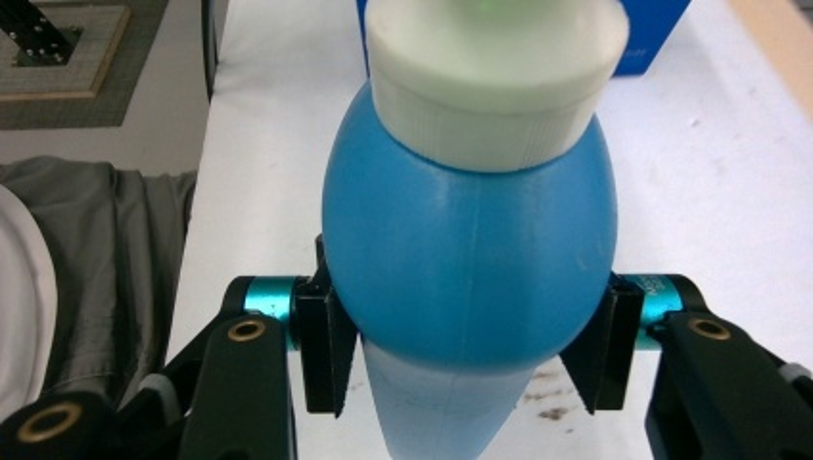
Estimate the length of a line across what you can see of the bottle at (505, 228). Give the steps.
Real span ≈ 4.5 cm
Edges: (323, 217), (614, 236)
Span in the image = √((614 - 323)² + (236 - 217)²) = 292 px
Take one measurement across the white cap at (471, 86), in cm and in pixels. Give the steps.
Real span ≈ 2.7 cm
Edges: (372, 86), (603, 86)
Span in the image = 603 - 372 = 231 px
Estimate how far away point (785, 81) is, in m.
0.374
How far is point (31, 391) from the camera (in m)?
0.260
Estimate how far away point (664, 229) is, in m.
0.299
